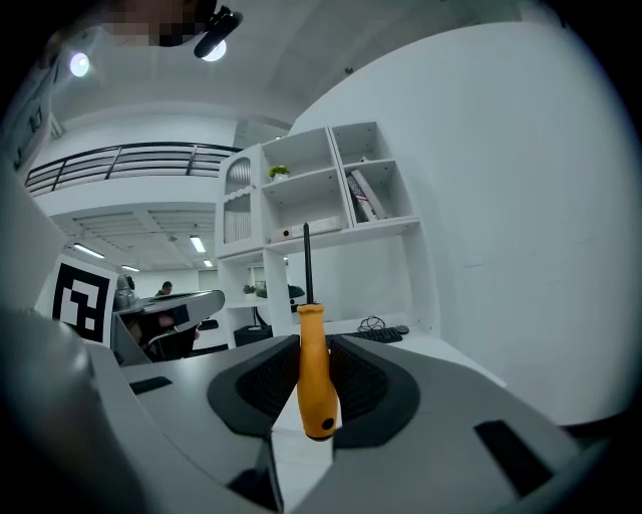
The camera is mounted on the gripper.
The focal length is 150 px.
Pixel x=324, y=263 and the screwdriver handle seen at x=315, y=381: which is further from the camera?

pixel x=324, y=263

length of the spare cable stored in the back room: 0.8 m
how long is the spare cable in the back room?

the spare cable is 0.8 m long.

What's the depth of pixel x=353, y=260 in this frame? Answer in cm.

114.5

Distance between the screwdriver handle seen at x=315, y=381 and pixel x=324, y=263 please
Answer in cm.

134.2

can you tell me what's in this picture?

it's a wide-angle view from a gripper in a bright white indoor space, with a tool in front, shelves behind it and a railed balcony up on the left.

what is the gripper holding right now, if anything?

it's holding a screwdriver with an orange handle.

